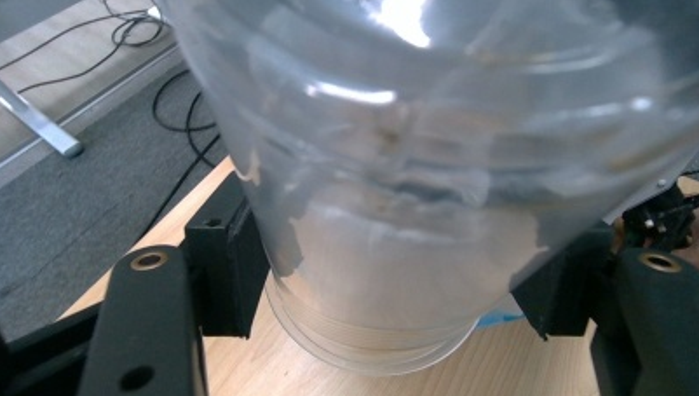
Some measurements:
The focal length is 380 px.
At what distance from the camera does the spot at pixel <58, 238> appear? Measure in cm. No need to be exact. Its depth is about 121 centimetres.
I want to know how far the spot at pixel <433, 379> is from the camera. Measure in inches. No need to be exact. It's 15 inches away.
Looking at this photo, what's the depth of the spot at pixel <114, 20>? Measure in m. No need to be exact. 1.88 metres.
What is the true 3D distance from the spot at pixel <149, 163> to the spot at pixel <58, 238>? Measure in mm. Just about 360 millimetres.
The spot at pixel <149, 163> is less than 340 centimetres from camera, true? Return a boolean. true
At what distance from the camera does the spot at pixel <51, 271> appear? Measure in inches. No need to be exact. Around 45 inches.
